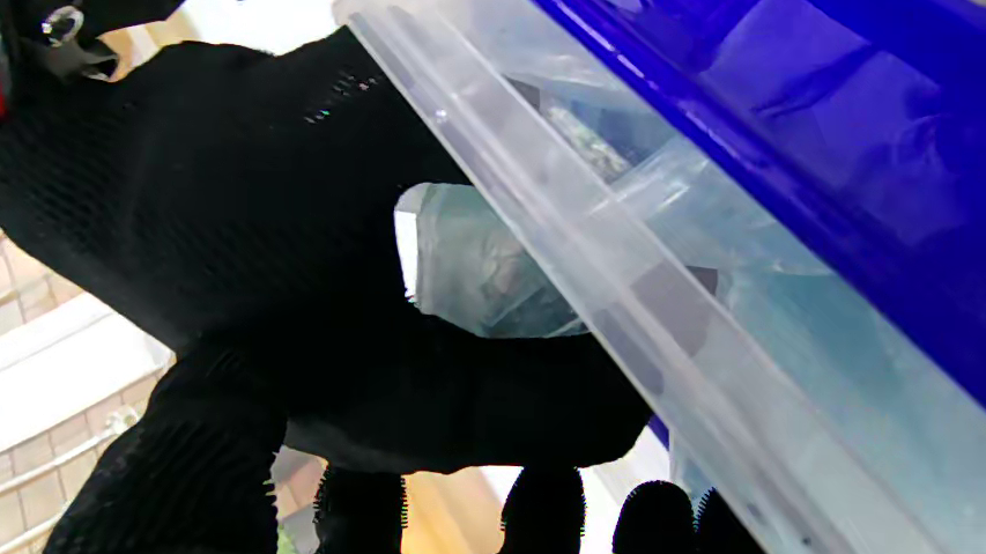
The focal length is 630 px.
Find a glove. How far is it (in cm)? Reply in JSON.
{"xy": [199, 183], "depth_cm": 11.0}
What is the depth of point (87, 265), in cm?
11.7
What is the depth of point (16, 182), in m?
0.114
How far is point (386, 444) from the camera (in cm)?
12.8
